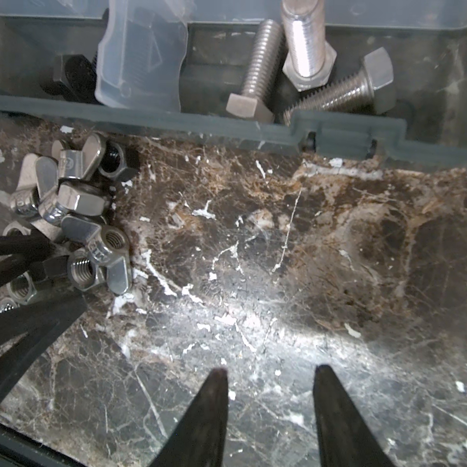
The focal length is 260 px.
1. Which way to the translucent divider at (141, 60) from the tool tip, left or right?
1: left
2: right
1
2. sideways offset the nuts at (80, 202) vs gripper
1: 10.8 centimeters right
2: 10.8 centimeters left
2
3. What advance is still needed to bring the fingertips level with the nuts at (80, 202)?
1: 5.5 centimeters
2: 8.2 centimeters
2
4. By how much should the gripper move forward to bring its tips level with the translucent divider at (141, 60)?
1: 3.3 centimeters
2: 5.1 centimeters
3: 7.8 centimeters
3
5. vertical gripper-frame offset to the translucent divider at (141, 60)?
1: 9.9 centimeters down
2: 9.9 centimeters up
2
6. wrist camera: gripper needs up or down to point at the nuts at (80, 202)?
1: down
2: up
2
